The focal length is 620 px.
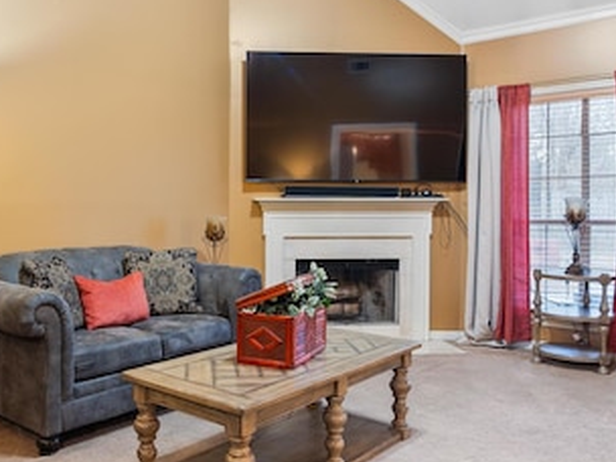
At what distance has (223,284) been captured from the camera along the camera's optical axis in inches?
150

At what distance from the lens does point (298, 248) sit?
5.00 meters

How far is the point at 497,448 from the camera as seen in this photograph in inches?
118

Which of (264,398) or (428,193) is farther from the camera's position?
(428,193)

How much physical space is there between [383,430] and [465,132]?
3.05m

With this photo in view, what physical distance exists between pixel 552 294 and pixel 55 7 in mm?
4234

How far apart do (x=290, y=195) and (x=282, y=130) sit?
530 mm

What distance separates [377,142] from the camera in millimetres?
5186

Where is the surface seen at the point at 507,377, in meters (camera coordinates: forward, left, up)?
(4.32, -1.32, -1.00)

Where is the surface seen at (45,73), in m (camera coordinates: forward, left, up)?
(3.65, 1.62, 0.96)

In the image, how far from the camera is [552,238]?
5.18 m

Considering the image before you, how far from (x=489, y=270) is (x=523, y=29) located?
196 centimetres

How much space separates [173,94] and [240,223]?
1144mm

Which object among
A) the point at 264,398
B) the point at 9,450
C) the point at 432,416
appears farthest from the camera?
the point at 432,416

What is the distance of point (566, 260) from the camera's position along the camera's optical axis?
513cm

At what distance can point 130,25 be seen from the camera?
4.18m

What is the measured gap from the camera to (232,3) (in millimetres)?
4918

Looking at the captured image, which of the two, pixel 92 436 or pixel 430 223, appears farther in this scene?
pixel 430 223

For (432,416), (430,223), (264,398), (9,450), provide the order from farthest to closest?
(430,223) → (432,416) → (9,450) → (264,398)

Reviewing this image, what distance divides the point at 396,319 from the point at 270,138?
181cm

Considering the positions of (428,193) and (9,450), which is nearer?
(9,450)

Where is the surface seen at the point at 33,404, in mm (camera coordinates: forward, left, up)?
(2651, 1262, -796)

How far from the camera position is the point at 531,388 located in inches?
162
